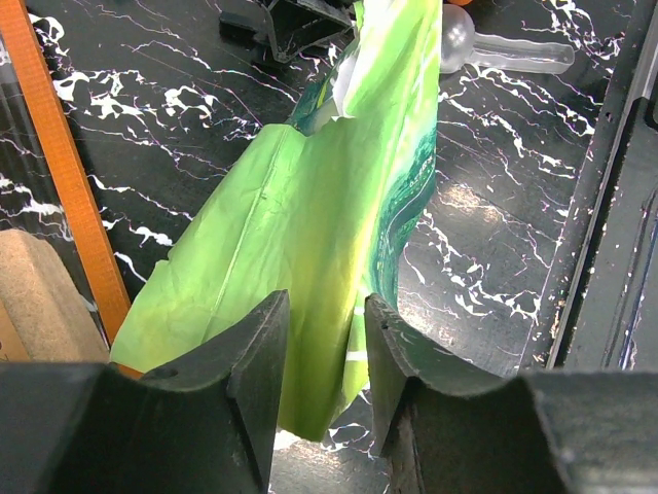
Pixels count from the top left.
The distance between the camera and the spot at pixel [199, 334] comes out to 0.15 m.
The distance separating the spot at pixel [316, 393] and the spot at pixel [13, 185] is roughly 0.31 m.
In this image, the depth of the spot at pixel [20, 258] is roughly 0.24 m.
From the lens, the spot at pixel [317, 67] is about 0.37 m away.
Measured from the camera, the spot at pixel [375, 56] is 0.16 m away.
